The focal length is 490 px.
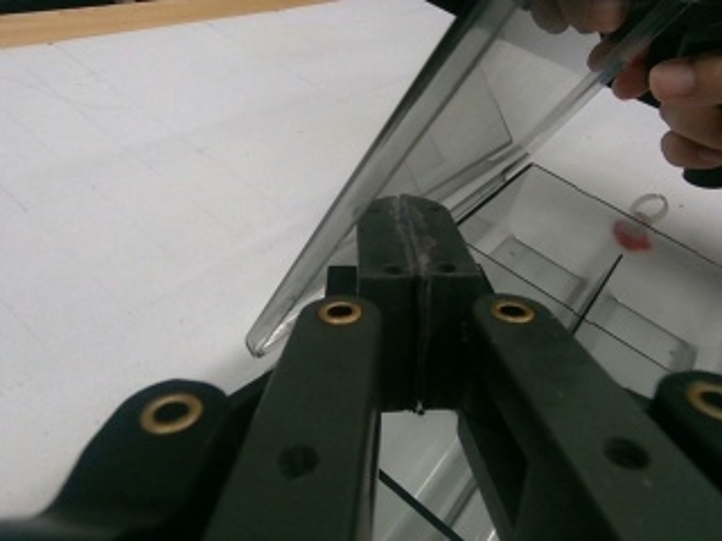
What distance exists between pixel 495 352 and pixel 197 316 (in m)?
0.152

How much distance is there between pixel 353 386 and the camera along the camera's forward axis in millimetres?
62

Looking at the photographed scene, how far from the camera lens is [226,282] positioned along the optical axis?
21.1cm

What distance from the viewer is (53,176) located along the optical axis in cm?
23.7

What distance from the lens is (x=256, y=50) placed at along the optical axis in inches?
15.27

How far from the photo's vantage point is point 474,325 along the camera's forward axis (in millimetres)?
76

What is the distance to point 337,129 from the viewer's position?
0.322m

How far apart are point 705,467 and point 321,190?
9.21 inches

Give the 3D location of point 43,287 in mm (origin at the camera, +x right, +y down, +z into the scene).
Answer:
(-122, 7, 191)

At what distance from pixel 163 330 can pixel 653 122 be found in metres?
0.474

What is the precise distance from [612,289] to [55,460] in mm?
248

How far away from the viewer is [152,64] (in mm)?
337

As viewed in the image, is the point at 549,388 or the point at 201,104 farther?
the point at 201,104

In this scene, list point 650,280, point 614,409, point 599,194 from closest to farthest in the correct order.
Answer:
1. point 614,409
2. point 650,280
3. point 599,194

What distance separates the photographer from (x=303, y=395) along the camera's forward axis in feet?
0.199

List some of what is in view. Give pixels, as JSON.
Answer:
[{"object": "slanted lid", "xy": [436, 136]}]

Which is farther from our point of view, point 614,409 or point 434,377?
point 434,377

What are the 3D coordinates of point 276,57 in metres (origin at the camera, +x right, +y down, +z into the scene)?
(-0.066, -0.168, 0.387)
